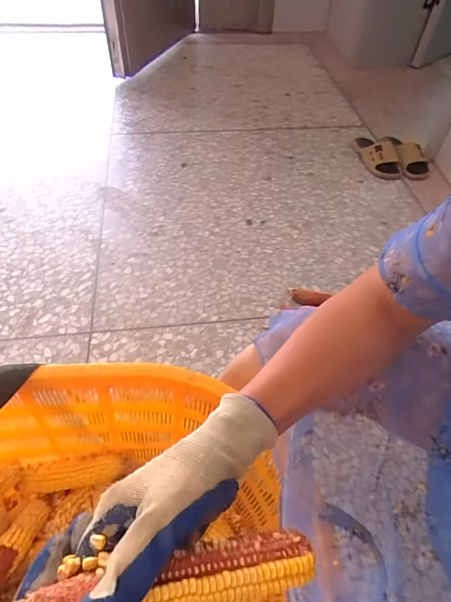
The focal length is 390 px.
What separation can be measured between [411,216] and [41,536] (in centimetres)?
132.7

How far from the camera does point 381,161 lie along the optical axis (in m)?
1.471

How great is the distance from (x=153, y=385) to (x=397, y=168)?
1.332m

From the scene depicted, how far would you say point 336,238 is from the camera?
4.022 ft

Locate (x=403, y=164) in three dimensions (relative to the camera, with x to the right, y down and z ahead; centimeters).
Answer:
(66.6, -51.0, 146.8)

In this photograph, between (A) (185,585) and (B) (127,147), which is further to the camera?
(B) (127,147)

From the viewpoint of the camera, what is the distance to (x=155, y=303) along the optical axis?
103.5cm

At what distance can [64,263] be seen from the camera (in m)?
1.124

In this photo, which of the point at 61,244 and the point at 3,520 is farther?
the point at 61,244

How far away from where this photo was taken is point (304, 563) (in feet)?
0.833

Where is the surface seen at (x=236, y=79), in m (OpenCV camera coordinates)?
(0.059, -1.177, 2.077)

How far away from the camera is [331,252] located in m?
1.187

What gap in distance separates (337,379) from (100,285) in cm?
86.7

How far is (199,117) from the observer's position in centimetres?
173.3

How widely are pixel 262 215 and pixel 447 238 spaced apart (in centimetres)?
104.6

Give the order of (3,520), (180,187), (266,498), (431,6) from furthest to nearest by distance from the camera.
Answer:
(431,6) → (180,187) → (3,520) → (266,498)

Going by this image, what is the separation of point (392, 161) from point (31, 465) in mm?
1486

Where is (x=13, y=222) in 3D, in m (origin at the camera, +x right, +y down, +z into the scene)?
(-0.673, -0.249, 1.243)

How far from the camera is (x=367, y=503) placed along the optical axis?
2.408ft

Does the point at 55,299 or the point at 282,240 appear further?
the point at 282,240

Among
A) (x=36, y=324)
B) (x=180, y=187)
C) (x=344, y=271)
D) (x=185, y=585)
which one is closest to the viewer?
(x=185, y=585)

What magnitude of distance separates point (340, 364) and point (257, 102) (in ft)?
5.869

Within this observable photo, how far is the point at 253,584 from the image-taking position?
0.241m
